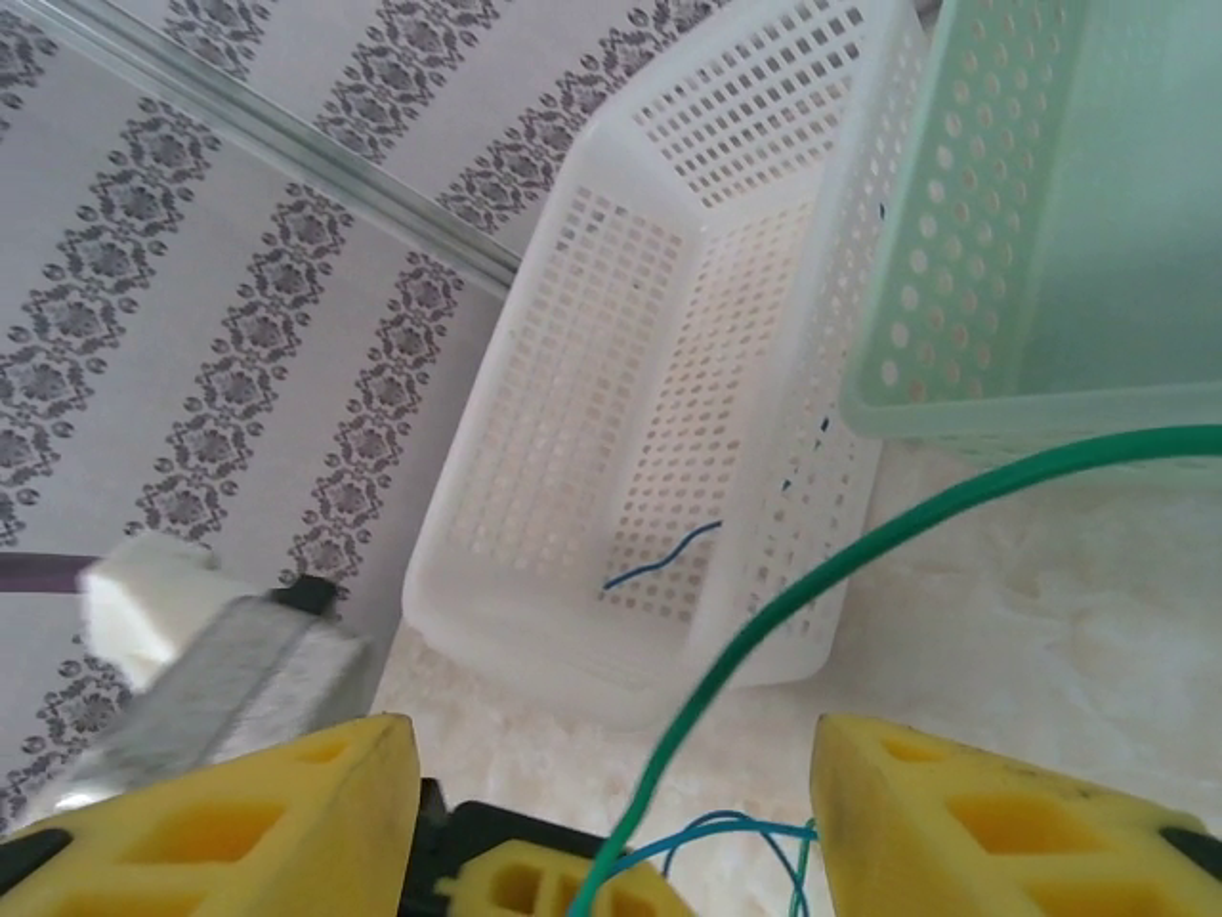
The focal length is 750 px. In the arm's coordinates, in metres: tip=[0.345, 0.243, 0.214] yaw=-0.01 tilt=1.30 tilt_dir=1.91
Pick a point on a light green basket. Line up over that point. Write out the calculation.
Light green basket: pixel (1045, 300)
Where the gripper would land: right of the image
Offset right in the image ≈ 0.037 m, after correcting for the viewing angle (in raw pixels, the point is left of the landing spot)
Offset up in the image ≈ 0.205 m
Image right, in the arm's axes = (cos(yaw), sin(yaw)) = (cos(-0.01), sin(-0.01)) = (1.000, -0.010)
Image up, in the arm's axes = (-sin(yaw), cos(yaw)) = (0.010, 1.000)
Move = offset right × image right + offset up × image up = 0.037 × (1.000, -0.010) + 0.205 × (0.010, 1.000) = (0.039, 0.205) m
New position = tip + move = (0.345, 0.243) + (0.039, 0.205) = (0.384, 0.448) m
Length of the move = √(0.039² + 0.205²) = 0.209 m
Lined up before the move (within 0.02 m)? 0.209 ≥ 0.02, so no
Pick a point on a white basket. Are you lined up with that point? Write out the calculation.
White basket: pixel (655, 392)
Where the gripper would land: right of the image
Offset right in the image ≈ -0.178 m
Offset up in the image ≈ 0.314 m
Image right, in the arm's axes = (cos(yaw), sin(yaw)) = (cos(-0.01), sin(-0.01)) = (1.000, -0.010)
Image up, in the arm's axes = (-sin(yaw), cos(yaw)) = (0.010, 1.000)
Move = offset right × image right + offset up × image up = -0.178 × (1.000, -0.010) + 0.314 × (0.010, 1.000) = (-0.175, 0.316) m
New position = tip + move = (0.345, 0.243) + (-0.175, 0.316) = (0.170, 0.559) m
Length of the move = √((-0.175)² + 0.316²) = 0.361 m
Lined up (within 0.02 m)? 0.361 ≥ 0.02, so no
